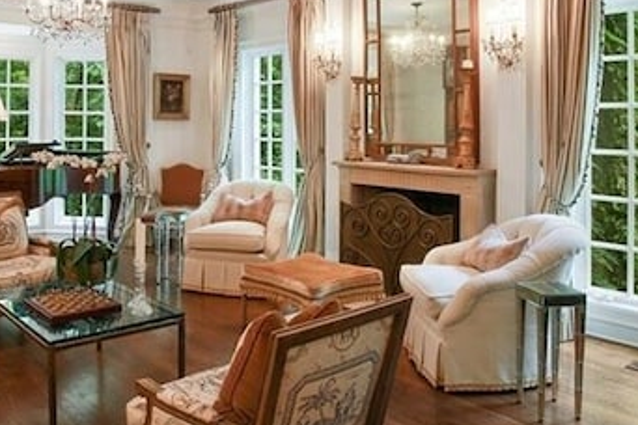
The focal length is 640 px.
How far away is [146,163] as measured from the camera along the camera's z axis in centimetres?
708

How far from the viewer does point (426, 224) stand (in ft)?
16.2

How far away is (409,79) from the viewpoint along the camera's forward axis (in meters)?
5.23

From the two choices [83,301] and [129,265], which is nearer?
[83,301]

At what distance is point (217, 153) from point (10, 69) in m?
2.58

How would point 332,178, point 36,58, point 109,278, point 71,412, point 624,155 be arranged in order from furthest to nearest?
point 36,58 > point 332,178 > point 624,155 > point 109,278 > point 71,412

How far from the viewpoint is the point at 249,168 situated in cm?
720

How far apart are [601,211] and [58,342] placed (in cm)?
366

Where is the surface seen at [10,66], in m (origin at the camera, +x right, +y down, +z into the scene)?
(-3.54, -1.67, 6.90)

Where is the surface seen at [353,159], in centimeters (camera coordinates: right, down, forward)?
(28, -47, 558)

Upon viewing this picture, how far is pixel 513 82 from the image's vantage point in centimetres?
461

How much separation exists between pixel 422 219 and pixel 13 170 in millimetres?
3430

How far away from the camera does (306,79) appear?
596 cm

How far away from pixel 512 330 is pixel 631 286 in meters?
1.40

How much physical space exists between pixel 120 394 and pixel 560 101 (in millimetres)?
3282

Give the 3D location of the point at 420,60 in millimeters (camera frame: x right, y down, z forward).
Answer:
(798, -1218, 5139)

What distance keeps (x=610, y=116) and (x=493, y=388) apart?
2099 mm

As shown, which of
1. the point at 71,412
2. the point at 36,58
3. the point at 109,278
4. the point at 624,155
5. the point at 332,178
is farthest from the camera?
the point at 36,58

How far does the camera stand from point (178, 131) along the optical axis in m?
7.40

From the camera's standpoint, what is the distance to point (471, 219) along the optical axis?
475 cm

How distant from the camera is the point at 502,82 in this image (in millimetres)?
4671

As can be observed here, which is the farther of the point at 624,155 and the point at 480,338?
the point at 624,155
